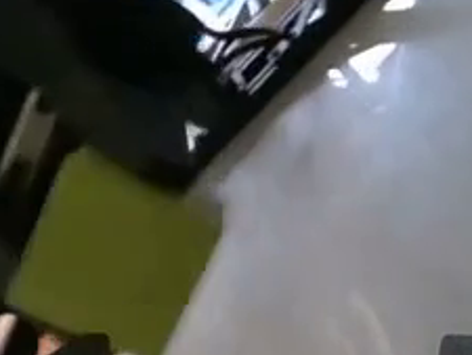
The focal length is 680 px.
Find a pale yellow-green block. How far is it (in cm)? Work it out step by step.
Location: (120, 244)
Endpoints: (38, 222), (190, 294)
Apparent span = sqrt((190 - 38)^2 + (294 - 222)^2) = 168 px
Physical span: about 2.9 cm
Depth = focal length * physical span / apparent span = 680 * 2.9 / 168 = 11.7 cm
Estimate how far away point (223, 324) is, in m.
0.477
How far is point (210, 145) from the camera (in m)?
0.629
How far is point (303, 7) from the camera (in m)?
0.589
